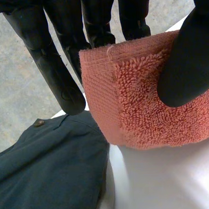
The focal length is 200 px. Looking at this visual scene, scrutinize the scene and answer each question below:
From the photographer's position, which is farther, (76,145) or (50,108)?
(50,108)

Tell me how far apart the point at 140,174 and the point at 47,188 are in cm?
10.8

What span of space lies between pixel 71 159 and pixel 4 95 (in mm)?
419

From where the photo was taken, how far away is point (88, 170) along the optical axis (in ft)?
0.79

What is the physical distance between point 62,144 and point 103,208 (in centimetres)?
10.0

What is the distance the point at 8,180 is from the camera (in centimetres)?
22.9

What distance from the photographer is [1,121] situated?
60.3 centimetres

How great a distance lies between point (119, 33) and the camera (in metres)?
0.63

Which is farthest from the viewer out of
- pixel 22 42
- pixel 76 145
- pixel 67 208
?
pixel 22 42

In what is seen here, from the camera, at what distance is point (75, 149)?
0.27 m

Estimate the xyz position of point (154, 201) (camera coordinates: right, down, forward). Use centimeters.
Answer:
(5.4, 10.5, 20.6)

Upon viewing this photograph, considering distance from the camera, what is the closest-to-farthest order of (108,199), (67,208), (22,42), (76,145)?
(67,208) < (108,199) < (76,145) < (22,42)

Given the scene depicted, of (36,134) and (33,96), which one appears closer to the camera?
(36,134)

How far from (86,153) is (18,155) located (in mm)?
82

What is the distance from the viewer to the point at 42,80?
60.5 centimetres

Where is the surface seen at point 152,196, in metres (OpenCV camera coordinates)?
(0.053, 0.102, 0.211)

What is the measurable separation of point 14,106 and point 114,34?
0.37 metres

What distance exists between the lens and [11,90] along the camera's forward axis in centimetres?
58.9

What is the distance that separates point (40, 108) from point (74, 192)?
45.4cm

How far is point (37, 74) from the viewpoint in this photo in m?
0.59

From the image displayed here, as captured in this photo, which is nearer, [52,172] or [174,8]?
[52,172]

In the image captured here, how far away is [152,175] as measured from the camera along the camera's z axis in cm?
23.0

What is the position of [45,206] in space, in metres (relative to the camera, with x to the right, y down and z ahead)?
(-0.057, 0.098, 0.193)
